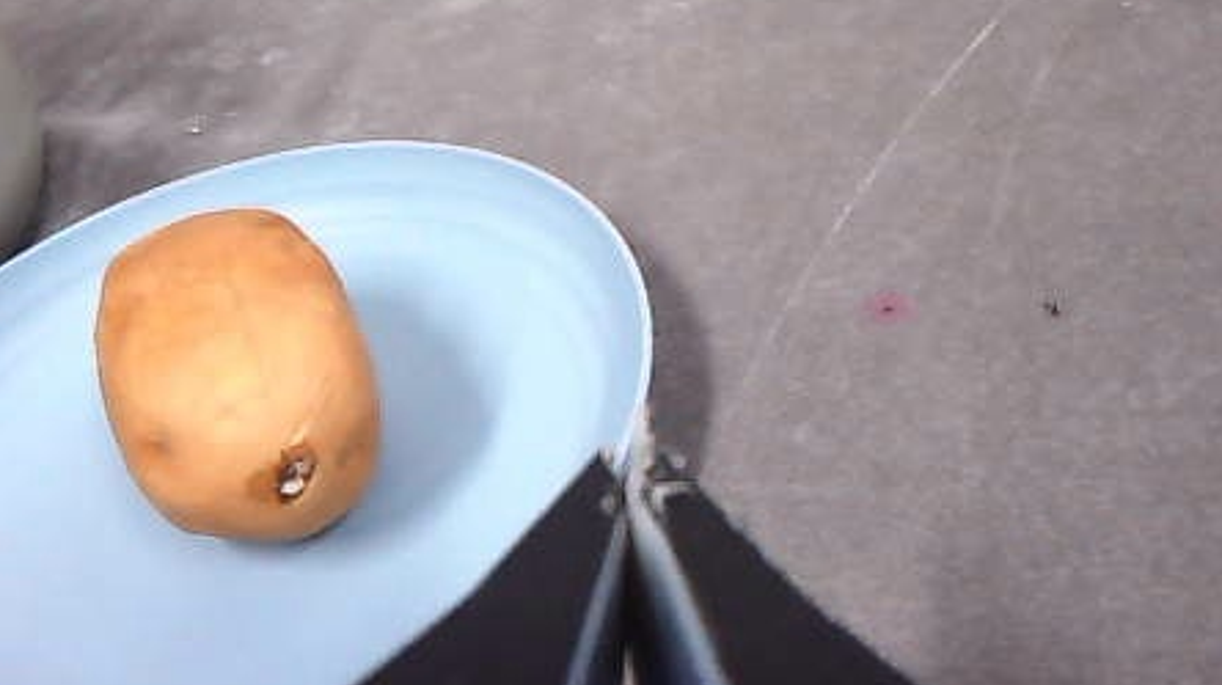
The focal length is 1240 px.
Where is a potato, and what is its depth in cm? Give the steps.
Location: (235, 367)
Endpoints: (107, 412), (366, 347)
Size in pixels = sqrt((366 - 107)^2 + (412 - 347)^2) = 267 px
True size: about 5.2 cm
Distance from the camera = focal length * true size / size in pixels = 1240 * 5.2 / 267 = 24.1 cm
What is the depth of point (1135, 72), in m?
0.358
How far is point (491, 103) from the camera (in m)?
0.415
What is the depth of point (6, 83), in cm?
36.5
